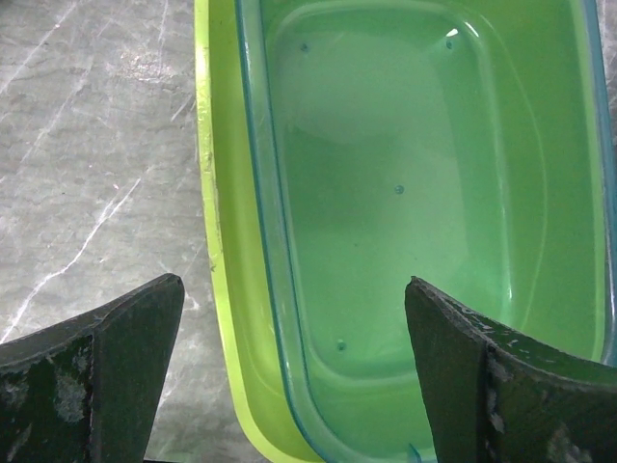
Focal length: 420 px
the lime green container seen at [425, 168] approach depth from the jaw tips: 19.0cm.
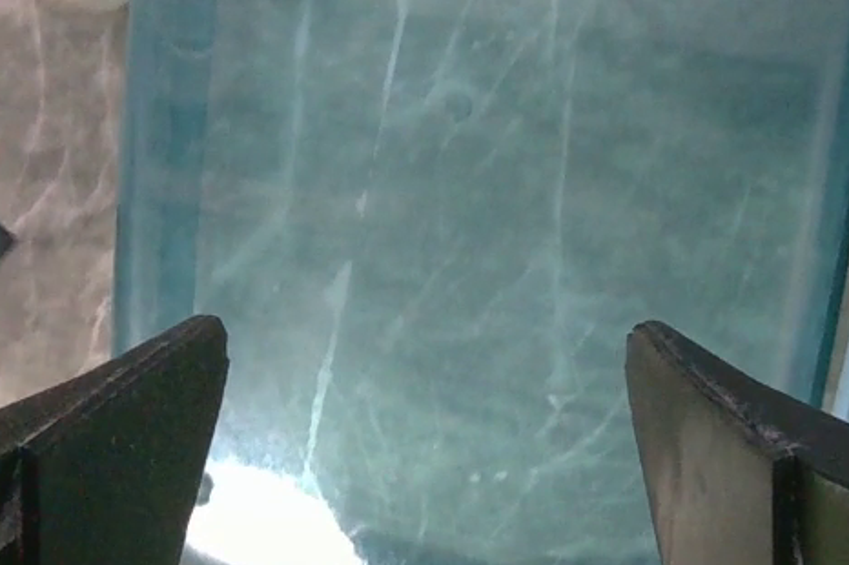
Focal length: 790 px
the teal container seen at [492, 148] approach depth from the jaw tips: 13.8cm.
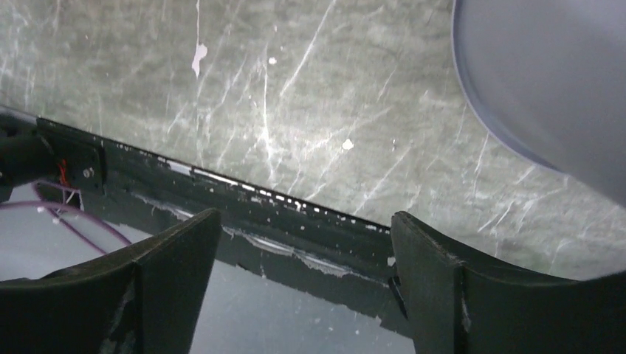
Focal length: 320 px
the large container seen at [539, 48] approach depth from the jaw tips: 14.4cm.
